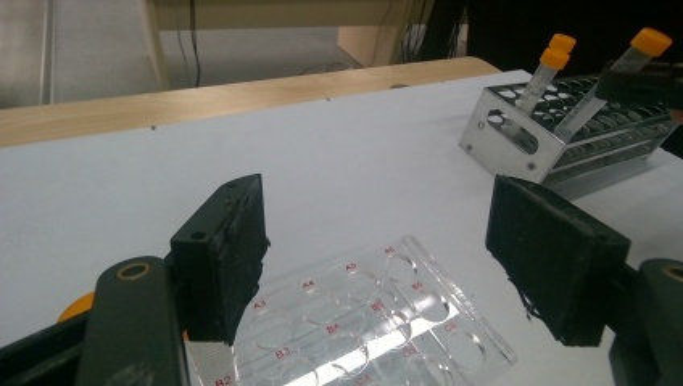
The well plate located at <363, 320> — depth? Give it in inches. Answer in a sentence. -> The camera sees the well plate located at <363, 320> at a depth of 6.2 inches.
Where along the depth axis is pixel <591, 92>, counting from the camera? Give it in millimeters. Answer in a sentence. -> Relative to the camera, pixel <591, 92> sits at a depth of 284 millimeters.
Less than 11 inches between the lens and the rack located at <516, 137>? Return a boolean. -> False
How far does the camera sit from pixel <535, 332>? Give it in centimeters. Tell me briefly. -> Measured from the camera, pixel <535, 332> is 24.6 centimeters away.
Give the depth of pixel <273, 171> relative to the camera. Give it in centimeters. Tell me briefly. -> The z-distance from the camera to pixel <273, 171> is 32.5 centimeters.
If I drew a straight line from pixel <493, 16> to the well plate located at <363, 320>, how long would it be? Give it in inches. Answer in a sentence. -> A straight line from pixel <493, 16> to the well plate located at <363, 320> would be 58.2 inches long.
